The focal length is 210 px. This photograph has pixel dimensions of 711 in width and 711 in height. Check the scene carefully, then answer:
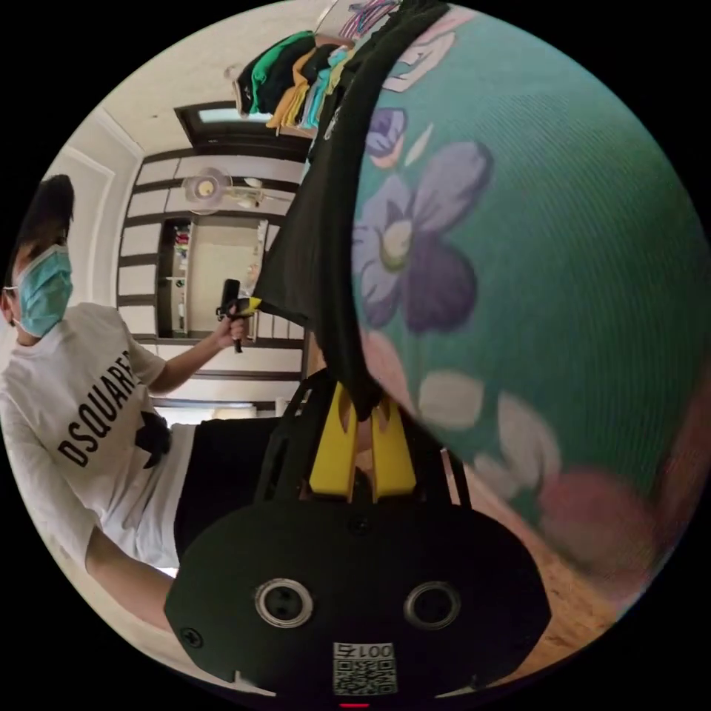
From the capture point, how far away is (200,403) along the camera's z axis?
279.7cm

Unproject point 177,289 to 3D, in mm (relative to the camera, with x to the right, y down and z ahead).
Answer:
(-2807, -1123, 2376)

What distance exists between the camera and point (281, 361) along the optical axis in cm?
316.0

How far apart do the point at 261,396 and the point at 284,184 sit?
3.324 m

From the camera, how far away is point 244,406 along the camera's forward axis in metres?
3.133

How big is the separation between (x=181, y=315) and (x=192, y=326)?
10.64 inches

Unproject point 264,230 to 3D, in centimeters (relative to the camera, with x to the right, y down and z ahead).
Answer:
(-130.7, -182.5, 239.3)

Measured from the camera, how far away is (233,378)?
2943 mm

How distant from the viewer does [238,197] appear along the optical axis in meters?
1.581

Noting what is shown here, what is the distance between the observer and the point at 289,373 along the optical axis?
10.771ft

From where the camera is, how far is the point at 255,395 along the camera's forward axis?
3195mm

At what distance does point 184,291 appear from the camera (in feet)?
7.908

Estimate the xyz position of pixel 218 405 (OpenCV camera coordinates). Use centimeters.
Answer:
(-230.5, 71.9, 294.1)

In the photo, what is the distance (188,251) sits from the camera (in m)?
2.229

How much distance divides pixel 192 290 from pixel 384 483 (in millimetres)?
3802
